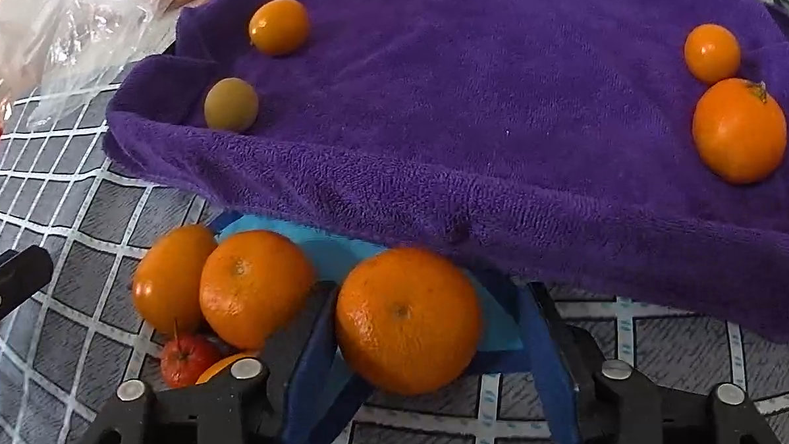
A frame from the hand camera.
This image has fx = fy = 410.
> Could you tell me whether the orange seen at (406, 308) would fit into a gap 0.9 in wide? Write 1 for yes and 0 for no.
0
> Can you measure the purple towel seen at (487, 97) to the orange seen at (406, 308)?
105 mm
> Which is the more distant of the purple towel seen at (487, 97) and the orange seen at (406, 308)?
the purple towel
